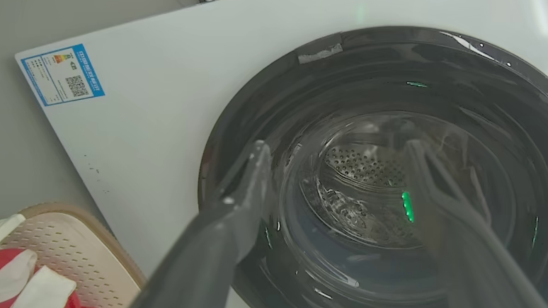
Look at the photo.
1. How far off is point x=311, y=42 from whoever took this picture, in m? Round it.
0.35 m
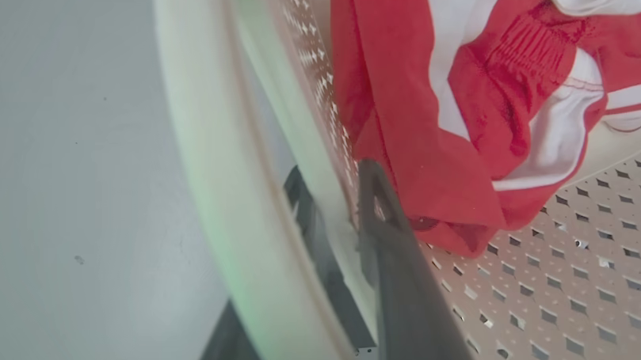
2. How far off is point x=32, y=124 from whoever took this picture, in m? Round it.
0.38 m
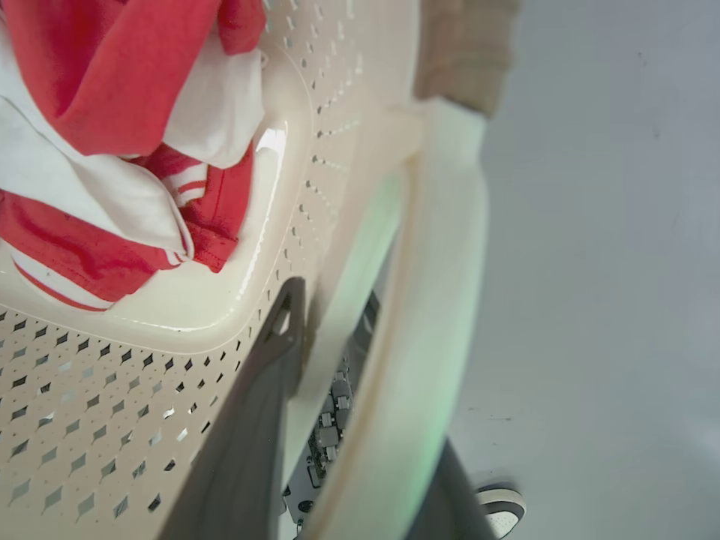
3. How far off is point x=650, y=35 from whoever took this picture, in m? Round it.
0.42 m
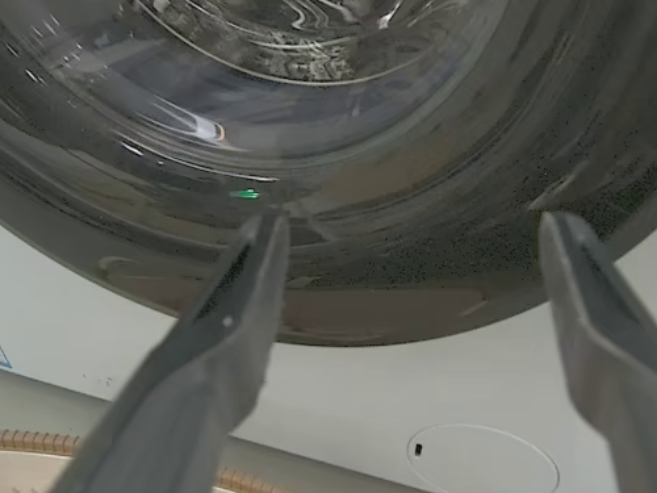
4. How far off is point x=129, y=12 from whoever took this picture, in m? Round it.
0.37 m
